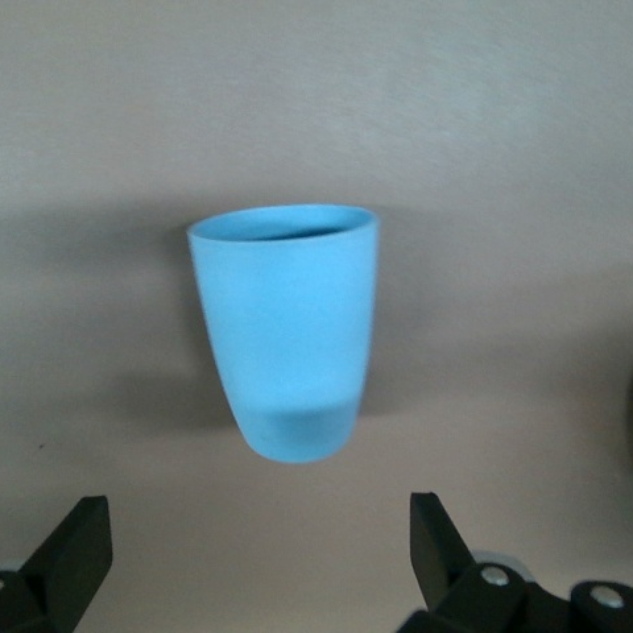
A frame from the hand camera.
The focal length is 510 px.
- grip width for the light-blue cup @ (286, 273): 7.1 cm
- depth reading for the light-blue cup @ (286, 273): 19.3 cm
- the light-blue cup @ (286, 273) length estimate: 11.8 cm
